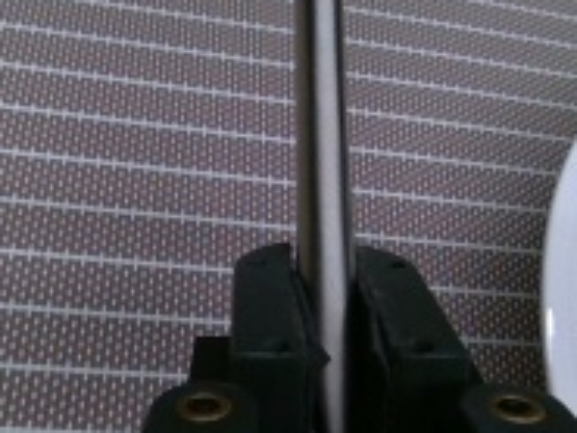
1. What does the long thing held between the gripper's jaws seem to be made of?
Shiny metal
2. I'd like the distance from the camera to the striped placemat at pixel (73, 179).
It's 15.6 centimetres away.
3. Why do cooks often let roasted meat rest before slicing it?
Resting helps the meat keep more of its juices when it is cut.
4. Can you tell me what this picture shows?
A black gripper holds a long silver metal object over a brownish woven surface with pale stripes, with part of a white curved object at the right.
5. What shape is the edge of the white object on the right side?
Its visible edge is a smooth curve.
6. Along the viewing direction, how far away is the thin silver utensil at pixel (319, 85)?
9.1 centimetres.
